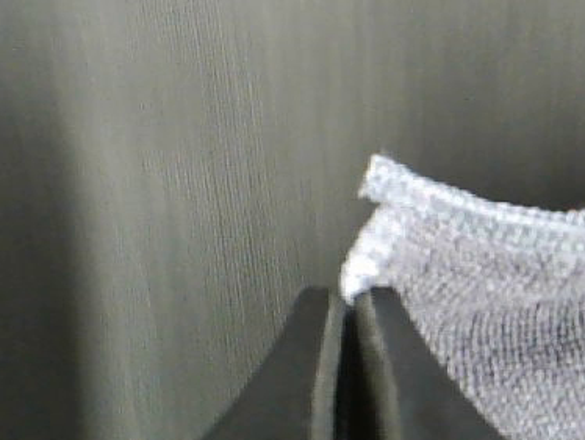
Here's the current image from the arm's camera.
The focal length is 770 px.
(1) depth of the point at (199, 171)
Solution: 226 mm
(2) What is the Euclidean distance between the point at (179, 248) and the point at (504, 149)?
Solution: 96 mm
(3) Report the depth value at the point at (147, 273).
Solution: 223 mm
